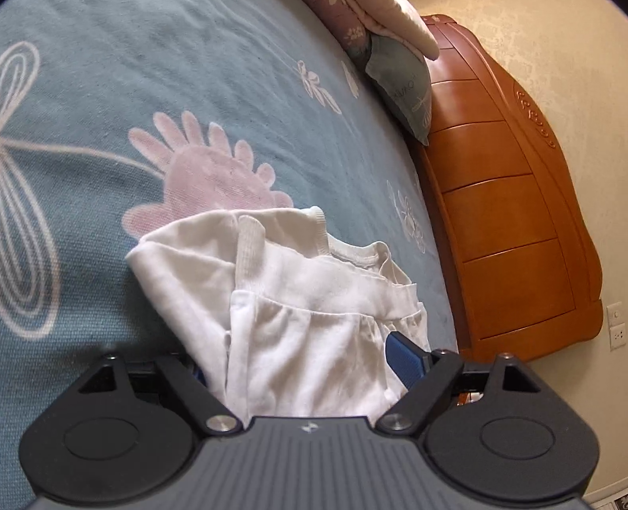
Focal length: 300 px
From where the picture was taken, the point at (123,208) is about 11.3 cm away.
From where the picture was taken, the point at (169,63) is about 15.7 cm away.
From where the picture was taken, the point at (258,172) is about 21.6 cm away.
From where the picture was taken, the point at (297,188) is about 25.9 cm away.
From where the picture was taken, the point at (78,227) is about 9.1 cm away.
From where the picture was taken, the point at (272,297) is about 16.1 cm away.
